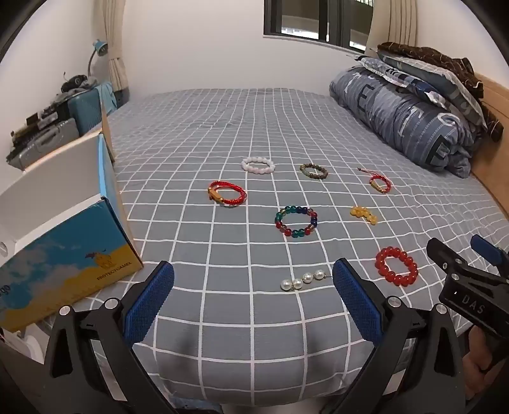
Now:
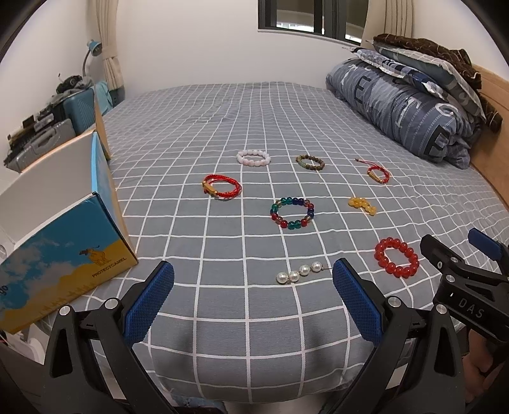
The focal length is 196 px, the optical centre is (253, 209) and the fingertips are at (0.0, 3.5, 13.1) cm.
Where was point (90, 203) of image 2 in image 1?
[98, 207]
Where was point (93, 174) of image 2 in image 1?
[101, 179]
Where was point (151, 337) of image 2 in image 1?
[157, 341]
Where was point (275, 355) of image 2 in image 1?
[279, 359]
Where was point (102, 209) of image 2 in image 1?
[110, 213]
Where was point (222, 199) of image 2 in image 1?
[228, 206]
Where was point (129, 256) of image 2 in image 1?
[135, 260]
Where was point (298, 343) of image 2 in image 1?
[301, 348]
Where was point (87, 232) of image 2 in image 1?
[94, 236]
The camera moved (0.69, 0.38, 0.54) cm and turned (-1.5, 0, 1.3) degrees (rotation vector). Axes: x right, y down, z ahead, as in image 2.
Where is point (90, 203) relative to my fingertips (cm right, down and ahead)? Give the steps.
Same point in image 1: (98, 207)
Lens distortion: too large to triangulate
Estimated depth ≈ 13.2 cm
Right of the camera ≈ -14.8 cm
Down from the camera ≈ -0.5 cm
From the fingertips = (right, down, depth) - fingertips = (-14.8, -0.5, 13.2) - (0.0, 3.5, 13.1) = (-14.8, -4.0, 0.1) cm
Between the fingers? no
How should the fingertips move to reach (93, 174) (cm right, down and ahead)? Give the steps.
Same point in image 1: (101, 179)
Lens distortion: too large to triangulate
Estimated depth ≈ 15.4 cm
Right of the camera ≈ -17.0 cm
Down from the camera ≈ -3.6 cm
From the fingertips = (right, down, depth) - fingertips = (-17.0, -3.6, 15.4) - (0.0, 3.5, 13.1) = (-17.0, -7.1, 2.3) cm
Between the fingers? no
